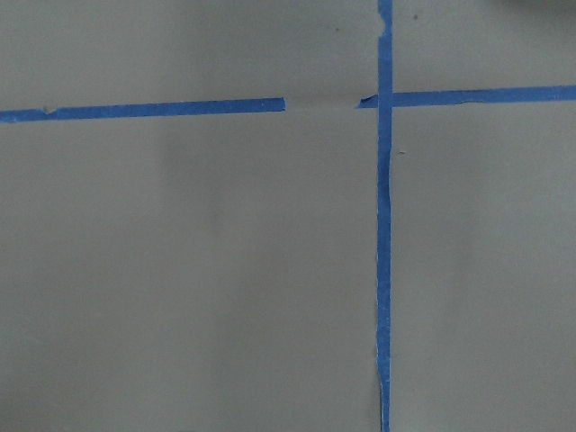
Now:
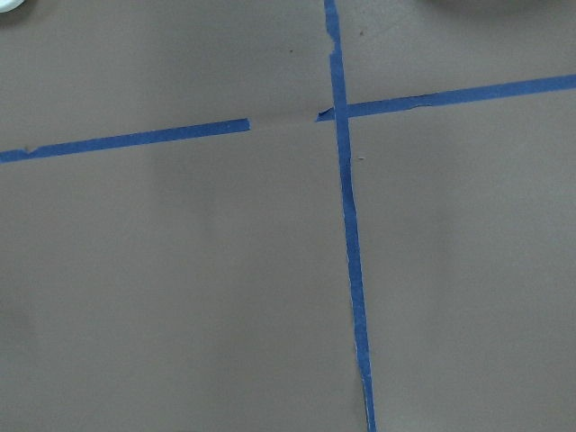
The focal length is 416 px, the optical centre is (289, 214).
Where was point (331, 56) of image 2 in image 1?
[380, 38]
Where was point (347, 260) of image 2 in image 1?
[376, 259]
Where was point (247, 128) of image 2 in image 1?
[282, 108]
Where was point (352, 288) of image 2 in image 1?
[378, 288]
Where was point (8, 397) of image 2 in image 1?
[6, 368]
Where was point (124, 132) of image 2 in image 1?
[149, 101]
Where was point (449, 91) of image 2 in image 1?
[504, 88]
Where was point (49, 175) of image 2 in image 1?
[65, 140]
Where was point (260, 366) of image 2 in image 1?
[273, 361]
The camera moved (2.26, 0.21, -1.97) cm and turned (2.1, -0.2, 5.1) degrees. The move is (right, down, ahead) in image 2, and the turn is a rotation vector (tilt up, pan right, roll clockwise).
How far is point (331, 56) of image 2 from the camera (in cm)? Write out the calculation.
Same point in image 1: (380, 38)
Lens distortion: small
Corrected for the turn = (380, 38) rotated by (-2.1, 0.2, -5.1) degrees = (365, 48)
Parallax in x = 365 - 331 = 34 px
Pixels from centre = 365 - 289 = 76 px
Depth = (focal length · move right - pixels from centre · move ahead) / parallax = (416 · 2.26 - 76 · (-1.97)) / 34 = (940.16 - (-149.72)) / 34 = 1089.88 / 34 = 32.1 cm
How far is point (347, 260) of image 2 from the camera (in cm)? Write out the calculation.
Same point in image 1: (376, 259)
Lens distortion: small
Corrected for the turn = (376, 259) rotated by (-2.1, 0.2, -5.1) degrees = (382, 266)
Parallax in x = 382 - 347 = 35 px
Pixels from centre = 382 - 289 = 93 px
Depth = (focal length · move right - pixels from centre · move ahead) / parallax = (416 · 2.26 - 93 · (-1.97)) / 35 = (940.16 - (-183.21)) / 35 = 1123.37 / 35 = 32.1 cm
